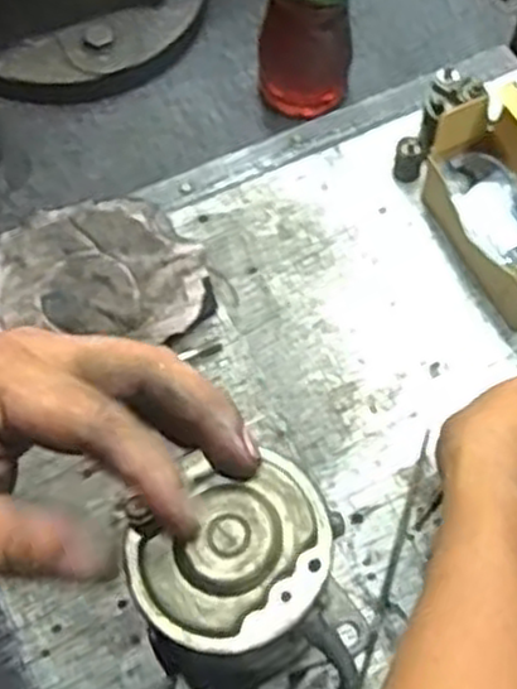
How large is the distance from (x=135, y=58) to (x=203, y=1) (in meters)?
0.10

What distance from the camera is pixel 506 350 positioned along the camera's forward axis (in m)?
0.66

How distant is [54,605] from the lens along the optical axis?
611 millimetres

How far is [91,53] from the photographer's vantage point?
0.77 meters

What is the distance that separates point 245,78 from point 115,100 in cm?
11.8

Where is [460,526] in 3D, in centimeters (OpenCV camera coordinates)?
(10.3, 9.1, 45.7)

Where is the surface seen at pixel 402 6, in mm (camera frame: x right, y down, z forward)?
(139, -327, 841)

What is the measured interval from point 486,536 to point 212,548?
6.95 inches

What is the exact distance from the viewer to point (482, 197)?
2.135ft

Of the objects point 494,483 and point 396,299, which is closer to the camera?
point 494,483

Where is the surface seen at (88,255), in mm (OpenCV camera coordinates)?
(-122, -67, 679)

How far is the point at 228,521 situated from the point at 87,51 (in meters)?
0.55

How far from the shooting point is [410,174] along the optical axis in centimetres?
71.6

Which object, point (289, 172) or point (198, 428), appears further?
point (289, 172)

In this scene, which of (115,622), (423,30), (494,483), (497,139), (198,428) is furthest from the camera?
(423,30)

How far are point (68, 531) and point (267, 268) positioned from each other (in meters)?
0.41

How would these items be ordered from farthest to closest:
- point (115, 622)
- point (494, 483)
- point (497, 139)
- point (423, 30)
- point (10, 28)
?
point (423, 30) → point (10, 28) → point (497, 139) → point (115, 622) → point (494, 483)

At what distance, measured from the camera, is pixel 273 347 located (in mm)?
671

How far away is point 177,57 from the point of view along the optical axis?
80.0 cm

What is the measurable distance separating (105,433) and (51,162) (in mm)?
506

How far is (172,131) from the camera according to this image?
0.78 meters

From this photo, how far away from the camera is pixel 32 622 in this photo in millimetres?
608

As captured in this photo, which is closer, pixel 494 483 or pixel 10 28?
pixel 494 483
